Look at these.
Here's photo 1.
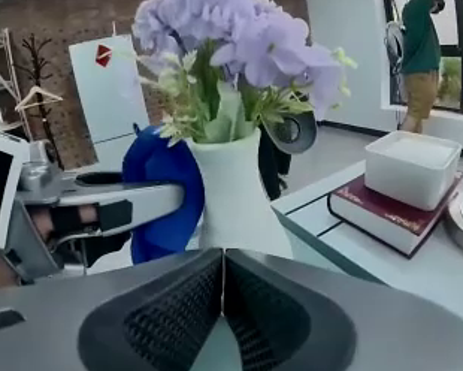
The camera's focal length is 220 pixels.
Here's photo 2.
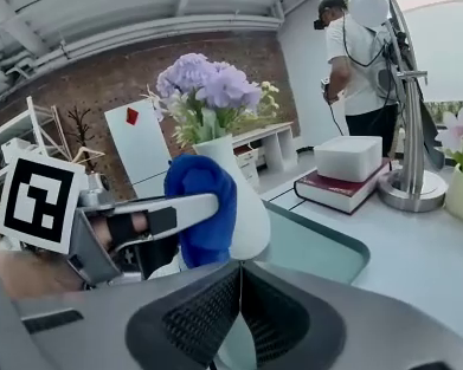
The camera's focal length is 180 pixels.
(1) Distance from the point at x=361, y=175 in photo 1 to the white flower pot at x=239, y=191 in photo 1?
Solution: 12.1 inches.
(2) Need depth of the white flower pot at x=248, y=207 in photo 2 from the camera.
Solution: 10.8 inches.
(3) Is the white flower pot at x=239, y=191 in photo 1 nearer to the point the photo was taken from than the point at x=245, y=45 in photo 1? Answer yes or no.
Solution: No.
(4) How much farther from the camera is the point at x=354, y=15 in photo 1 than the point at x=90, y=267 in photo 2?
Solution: 78.6 inches.
